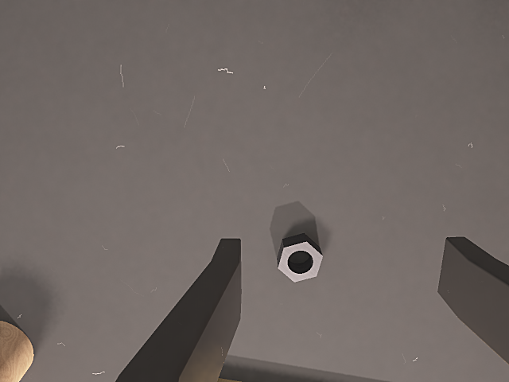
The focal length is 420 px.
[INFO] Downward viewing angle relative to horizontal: 72 degrees
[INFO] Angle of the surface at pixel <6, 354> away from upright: 0 degrees
